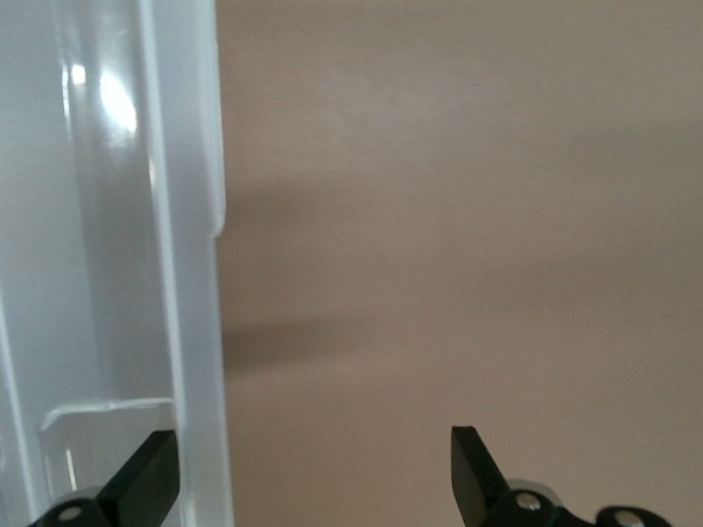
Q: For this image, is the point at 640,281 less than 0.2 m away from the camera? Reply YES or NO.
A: NO
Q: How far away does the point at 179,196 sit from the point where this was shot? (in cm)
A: about 20.7 cm
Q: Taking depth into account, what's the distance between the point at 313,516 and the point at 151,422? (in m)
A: about 0.147 m
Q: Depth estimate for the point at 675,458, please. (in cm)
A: about 37.1 cm
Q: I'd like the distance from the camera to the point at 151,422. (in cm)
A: about 26.6 cm
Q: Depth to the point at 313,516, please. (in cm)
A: about 33.6 cm
